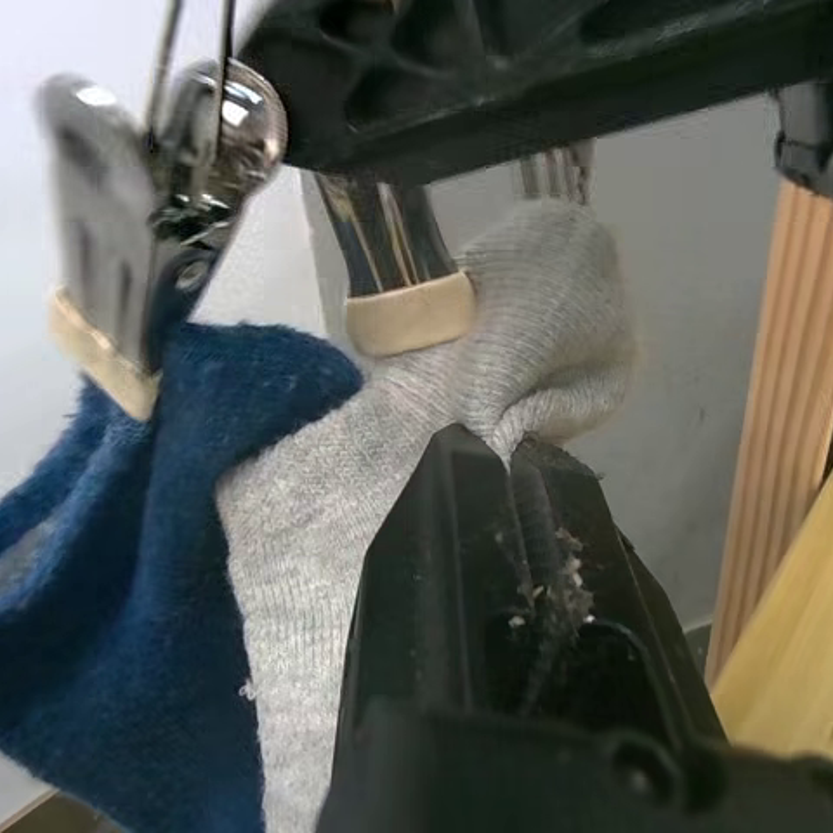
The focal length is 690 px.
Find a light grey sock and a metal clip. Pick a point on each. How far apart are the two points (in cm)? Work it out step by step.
Light grey sock: pixel (540, 368), depth ≈ 10.5 cm
Metal clip: pixel (150, 195), depth ≈ 8.1 cm
Difference in the image plane ≈ 5.4 cm
Depth difference = 10.5 - 8.1 = 2.4 cm
Total distance = √(difference in the image plane² + depth difference²) = √(5.4² + 2.4²) = 5.9 cm
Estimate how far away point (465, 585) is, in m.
0.065
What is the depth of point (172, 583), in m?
0.112
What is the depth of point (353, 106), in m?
0.072
